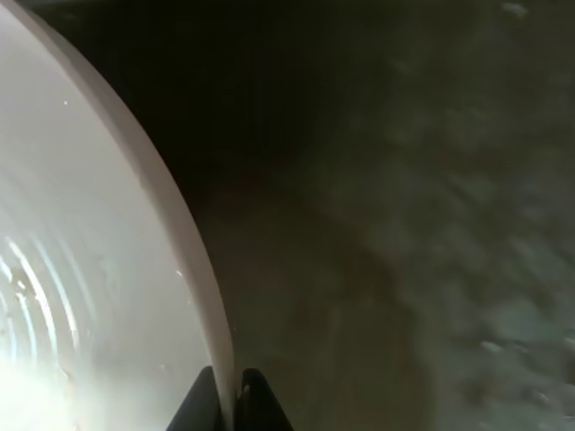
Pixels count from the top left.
Guess how far the spot at 246,53 is from the lens. I need it in centimetres. Format: JSON -> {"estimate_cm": 15.0}
What's the camera's distance to the spot at 307,53 in centimetres? Format: JSON -> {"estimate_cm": 14.4}
How far is the tray floor at 468,176 from where the picture was taken in centimetres? Format: JSON -> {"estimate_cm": 13.6}
How much distance separates the camera from the spot at 359,56 in centimetres? Format: JSON -> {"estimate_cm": 14.0}
